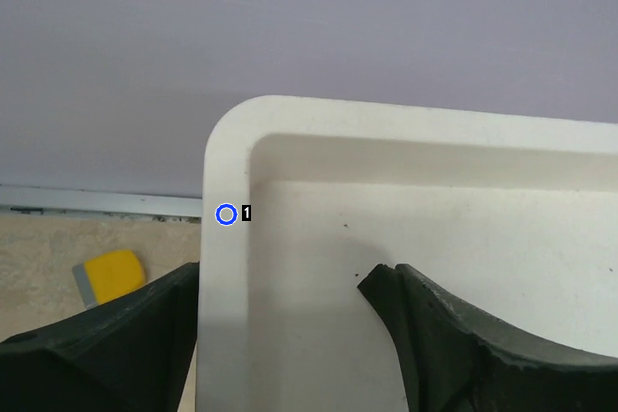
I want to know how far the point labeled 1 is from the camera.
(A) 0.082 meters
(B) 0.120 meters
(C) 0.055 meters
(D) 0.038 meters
B
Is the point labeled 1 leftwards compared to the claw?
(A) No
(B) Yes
B
